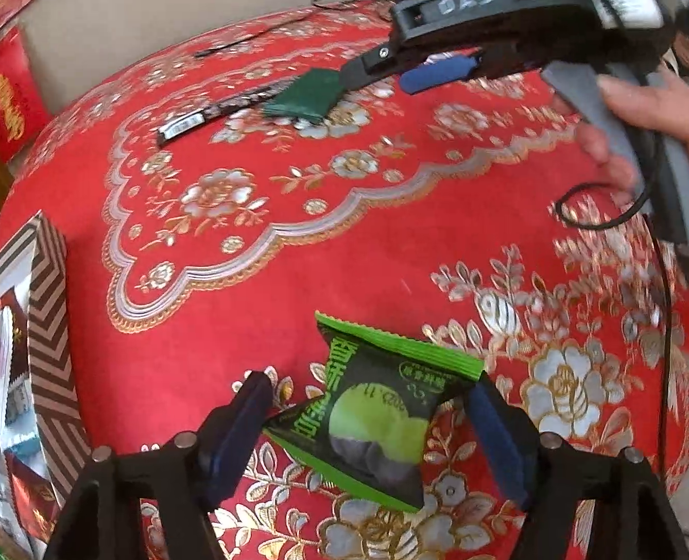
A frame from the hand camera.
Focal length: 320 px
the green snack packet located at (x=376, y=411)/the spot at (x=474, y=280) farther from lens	spot at (x=474, y=280)
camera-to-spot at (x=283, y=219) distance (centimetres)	16.8
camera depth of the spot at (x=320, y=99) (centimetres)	22.3
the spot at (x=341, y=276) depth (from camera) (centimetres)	14.9
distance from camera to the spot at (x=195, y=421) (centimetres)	11.5
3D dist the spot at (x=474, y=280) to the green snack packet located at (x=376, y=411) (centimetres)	8.6
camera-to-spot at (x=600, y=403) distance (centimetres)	11.1
